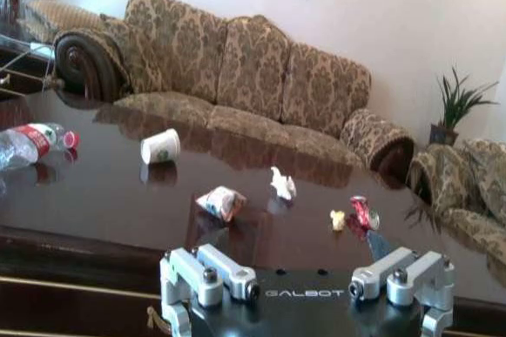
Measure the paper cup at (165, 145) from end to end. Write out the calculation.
Actual span ≈ 11.1 cm
Opposite edges: (141, 149), (179, 143)
Span in pixels = √((179 - 141)² + (149 - 143)²) = 38 px
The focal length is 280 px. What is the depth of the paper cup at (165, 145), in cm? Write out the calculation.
Distance from the camera = focal length × actual span / span in pixels = 280 × 11.1 / 38 = 81.8 cm
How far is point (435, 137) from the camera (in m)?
2.802
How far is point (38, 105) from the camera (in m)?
1.012
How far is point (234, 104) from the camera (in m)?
2.286
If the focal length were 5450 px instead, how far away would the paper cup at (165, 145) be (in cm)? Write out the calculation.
Distance from the camera = focal length × actual span / span in pixels = 5450 × 11.1 / 38 = 1592.0 cm
